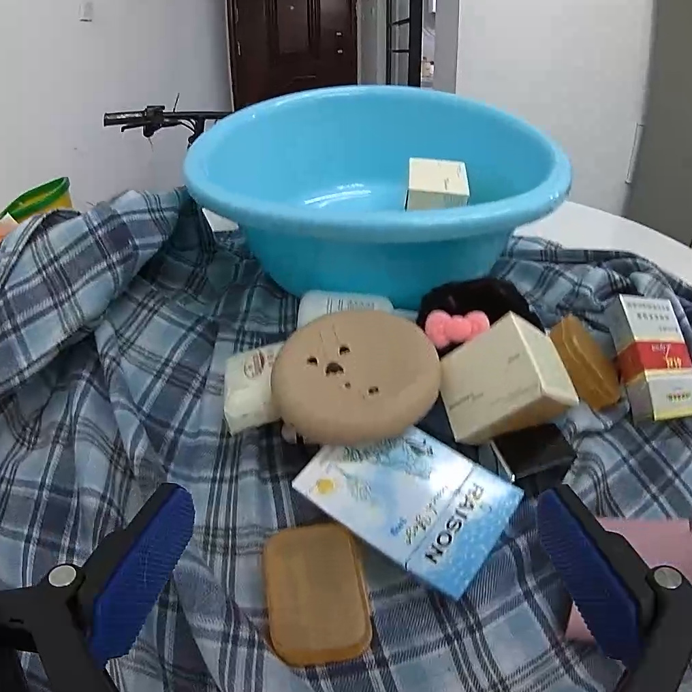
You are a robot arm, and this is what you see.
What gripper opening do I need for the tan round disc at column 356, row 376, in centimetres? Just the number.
7.9
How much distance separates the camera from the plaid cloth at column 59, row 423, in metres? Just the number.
0.201
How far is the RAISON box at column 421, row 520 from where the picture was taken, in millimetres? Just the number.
165
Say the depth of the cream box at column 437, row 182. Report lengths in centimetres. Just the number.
35.0
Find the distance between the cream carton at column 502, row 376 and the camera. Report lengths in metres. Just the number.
0.181
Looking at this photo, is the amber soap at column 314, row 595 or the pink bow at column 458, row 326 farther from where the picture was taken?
pink bow
